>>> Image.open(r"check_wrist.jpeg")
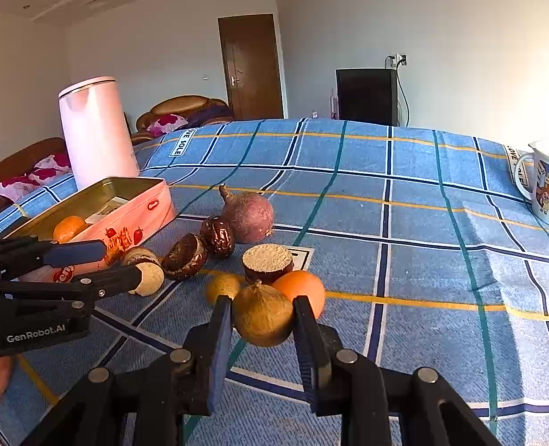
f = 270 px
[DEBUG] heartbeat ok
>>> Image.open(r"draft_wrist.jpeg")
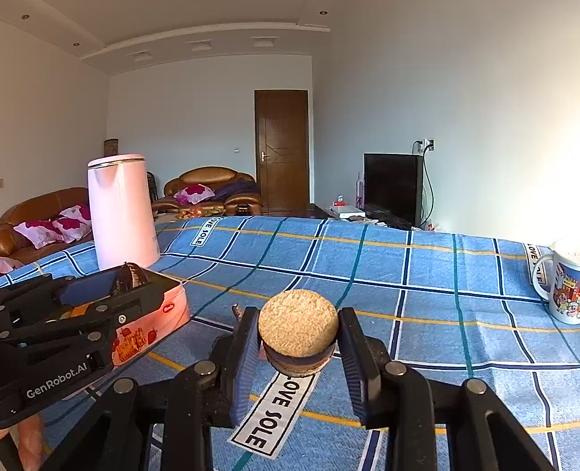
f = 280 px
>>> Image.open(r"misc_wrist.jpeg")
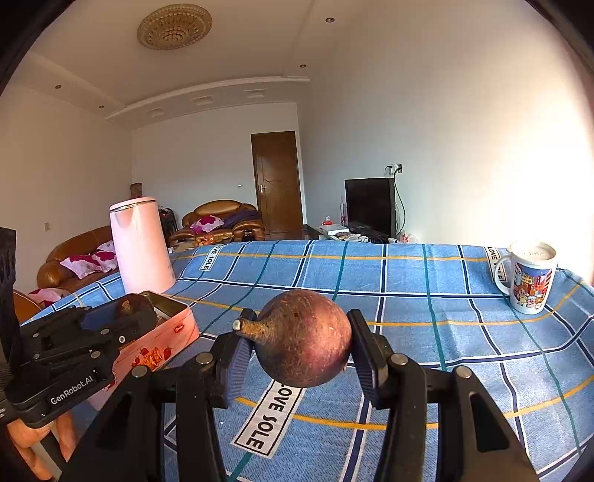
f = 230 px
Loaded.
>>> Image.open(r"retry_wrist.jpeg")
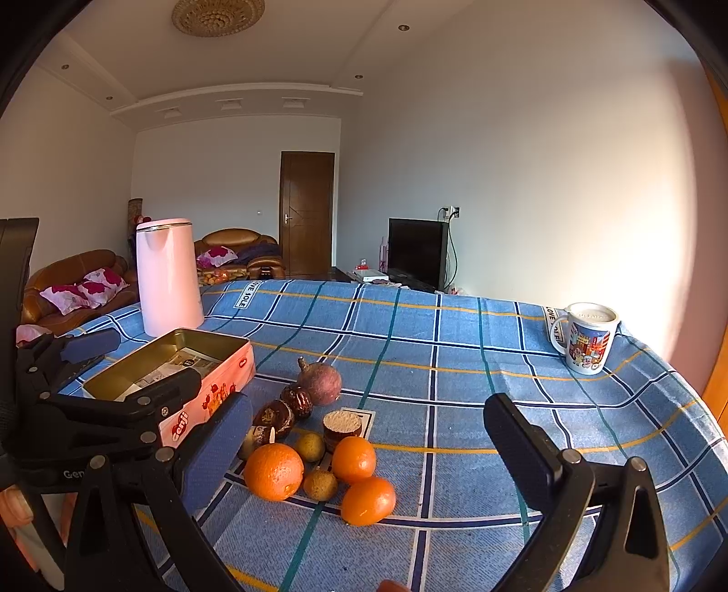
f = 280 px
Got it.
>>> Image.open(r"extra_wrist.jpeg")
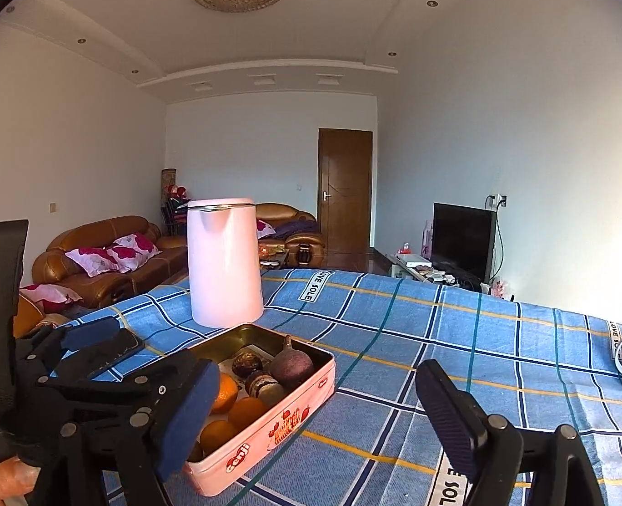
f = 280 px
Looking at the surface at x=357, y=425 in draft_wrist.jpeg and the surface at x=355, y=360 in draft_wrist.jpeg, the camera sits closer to the surface at x=355, y=360 in draft_wrist.jpeg.
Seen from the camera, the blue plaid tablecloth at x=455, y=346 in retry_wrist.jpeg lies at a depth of 44.4 centimeters.
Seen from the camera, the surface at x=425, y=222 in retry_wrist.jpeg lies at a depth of 178.7 centimeters.
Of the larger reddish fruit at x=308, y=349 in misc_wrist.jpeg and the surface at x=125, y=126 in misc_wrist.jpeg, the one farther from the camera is the surface at x=125, y=126 in misc_wrist.jpeg.
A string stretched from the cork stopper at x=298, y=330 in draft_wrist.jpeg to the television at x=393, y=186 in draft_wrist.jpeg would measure 186.4 centimeters.
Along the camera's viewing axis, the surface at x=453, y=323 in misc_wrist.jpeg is 24.6 centimeters out.
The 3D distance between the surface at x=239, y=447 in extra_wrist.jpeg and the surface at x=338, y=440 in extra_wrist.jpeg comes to 10.0 centimeters.
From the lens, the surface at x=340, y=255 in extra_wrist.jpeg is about 451.0 centimeters away.
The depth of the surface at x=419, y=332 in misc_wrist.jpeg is 25.2 centimeters.
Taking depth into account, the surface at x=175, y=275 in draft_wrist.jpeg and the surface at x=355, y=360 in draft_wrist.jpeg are 41.1 centimeters apart.
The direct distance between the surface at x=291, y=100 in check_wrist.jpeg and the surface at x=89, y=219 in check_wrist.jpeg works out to 421.5 centimeters.
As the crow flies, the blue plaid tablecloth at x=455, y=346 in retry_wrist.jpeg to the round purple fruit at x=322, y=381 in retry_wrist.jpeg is 25.1 centimeters.
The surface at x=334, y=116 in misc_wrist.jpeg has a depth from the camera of 248.9 centimeters.
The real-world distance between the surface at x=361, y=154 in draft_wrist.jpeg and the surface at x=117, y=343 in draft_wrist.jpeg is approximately 279.4 centimeters.
